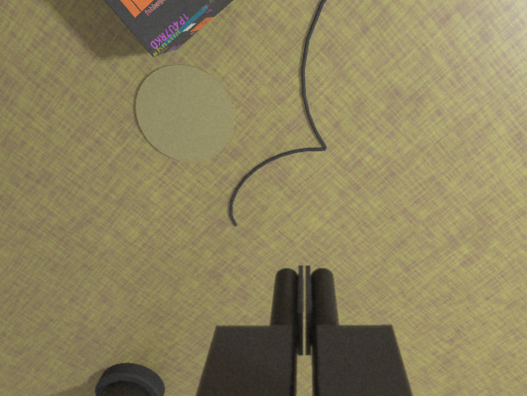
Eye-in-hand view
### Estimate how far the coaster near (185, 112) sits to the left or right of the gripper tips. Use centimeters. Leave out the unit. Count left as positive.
11.8

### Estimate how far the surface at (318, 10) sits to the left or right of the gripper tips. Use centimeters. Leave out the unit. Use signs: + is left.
-1.3

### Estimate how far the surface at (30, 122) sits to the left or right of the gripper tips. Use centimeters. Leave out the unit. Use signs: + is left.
27.8

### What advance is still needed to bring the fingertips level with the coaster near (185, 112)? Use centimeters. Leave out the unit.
30.1

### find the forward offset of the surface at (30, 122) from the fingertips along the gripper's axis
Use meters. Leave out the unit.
0.307

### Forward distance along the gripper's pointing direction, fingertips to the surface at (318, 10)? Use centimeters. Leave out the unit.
29.6

